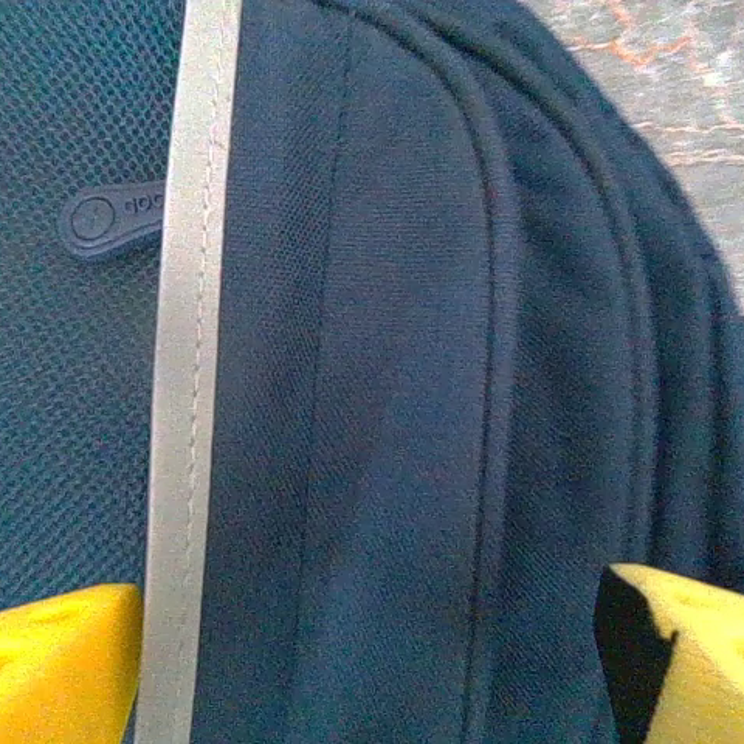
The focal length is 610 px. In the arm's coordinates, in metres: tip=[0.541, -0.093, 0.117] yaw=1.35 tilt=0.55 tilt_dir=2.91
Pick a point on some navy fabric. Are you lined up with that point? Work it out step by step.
Navy fabric: pixel (399, 388)
Spot straight below the gripper: (368, 584)
Gap right in the image ~ 0.006 m
Gap up in the image ~ 0.033 m
Image right, in the arm's axes = (cos(yaw), sin(yaw)) = (cos(1.35), sin(1.35)) = (0.219, 0.976)
Image up, in the arm's axes = (-sin(yaw), cos(yaw)) = (-0.976, 0.219)
Move = gap right * image right + gap up * image up = 0.006 * (0.219, 0.976) + 0.033 * (-0.976, 0.219) = (-0.031, 0.013) m
Goal = tip + move = (0.541, -0.093) + (-0.031, 0.013) = (0.510, -0.080) m
Length of the move = sqrt((-0.031)**2 + 0.013**2) = 0.034 m
Lined up (within 0.02 m)? 0.034 >= 0.02, so no
